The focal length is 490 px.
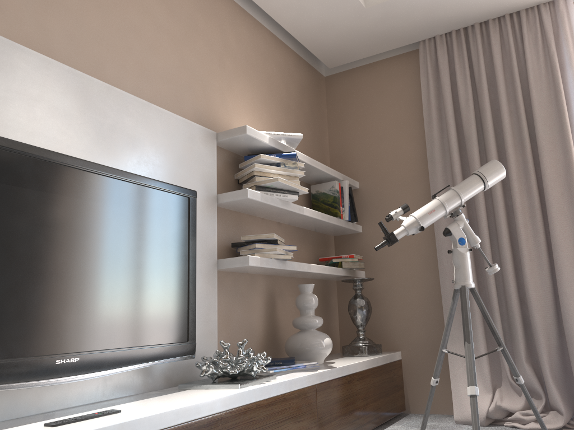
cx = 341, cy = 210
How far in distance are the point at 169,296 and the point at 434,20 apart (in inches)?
95.9

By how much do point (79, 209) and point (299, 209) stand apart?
4.36 ft

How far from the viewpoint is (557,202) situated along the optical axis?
9.21 feet

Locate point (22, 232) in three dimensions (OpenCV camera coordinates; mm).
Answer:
(-930, 66, 1440)

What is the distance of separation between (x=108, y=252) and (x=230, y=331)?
36.8 inches

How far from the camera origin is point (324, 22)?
3.19m

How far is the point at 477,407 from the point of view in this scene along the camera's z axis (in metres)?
2.08

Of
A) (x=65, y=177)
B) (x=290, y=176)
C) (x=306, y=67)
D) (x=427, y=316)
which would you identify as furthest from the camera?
(x=306, y=67)

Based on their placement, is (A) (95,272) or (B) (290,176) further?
(B) (290,176)

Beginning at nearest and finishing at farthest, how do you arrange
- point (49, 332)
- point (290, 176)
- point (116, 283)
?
point (49, 332)
point (116, 283)
point (290, 176)

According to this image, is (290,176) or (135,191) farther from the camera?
(290,176)

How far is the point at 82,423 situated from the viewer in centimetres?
134

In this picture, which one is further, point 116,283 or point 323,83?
point 323,83

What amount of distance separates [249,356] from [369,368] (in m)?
0.91

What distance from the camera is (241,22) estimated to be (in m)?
2.96

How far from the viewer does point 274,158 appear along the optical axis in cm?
258

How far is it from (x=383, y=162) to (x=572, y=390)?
6.07 feet

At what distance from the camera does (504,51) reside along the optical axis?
10.6ft

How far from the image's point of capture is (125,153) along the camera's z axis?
1.99m

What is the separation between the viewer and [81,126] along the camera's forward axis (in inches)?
71.9

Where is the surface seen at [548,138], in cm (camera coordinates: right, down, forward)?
(123, -42, 292)

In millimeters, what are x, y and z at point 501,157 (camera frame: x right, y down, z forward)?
(1011, -331, 3102)

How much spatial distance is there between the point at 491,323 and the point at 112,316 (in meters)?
1.69
